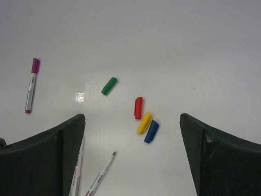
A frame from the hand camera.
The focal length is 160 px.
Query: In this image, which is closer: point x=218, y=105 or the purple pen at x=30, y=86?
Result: point x=218, y=105
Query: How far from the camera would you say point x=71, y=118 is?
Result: 13 centimetres
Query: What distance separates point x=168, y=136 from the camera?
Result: 28 centimetres
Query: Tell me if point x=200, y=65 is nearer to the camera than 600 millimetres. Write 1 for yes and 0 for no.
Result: 1
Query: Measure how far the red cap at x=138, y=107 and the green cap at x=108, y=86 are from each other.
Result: 8 centimetres
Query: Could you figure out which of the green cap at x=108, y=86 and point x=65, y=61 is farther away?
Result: point x=65, y=61
